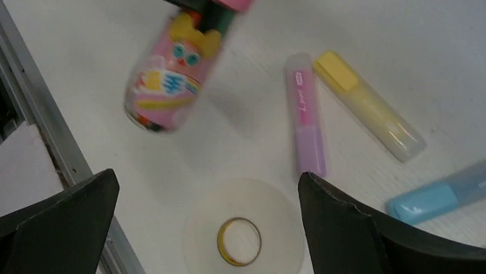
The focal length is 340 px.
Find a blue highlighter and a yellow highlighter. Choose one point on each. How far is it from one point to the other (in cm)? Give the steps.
Blue highlighter: pixel (475, 183), depth: about 24.3 cm
Yellow highlighter: pixel (383, 122), depth: about 27.5 cm
Offset in the image plane: about 6.9 cm
Depth offset = 27.5 - 24.3 = 3.2 cm
Distance = sqrt(offset in the image plane^2 + depth offset^2) = sqrt(6.9^2 + 3.2^2) = 7.6 cm
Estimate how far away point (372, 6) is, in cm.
31.4
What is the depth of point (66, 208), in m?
0.103
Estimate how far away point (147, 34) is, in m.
0.408
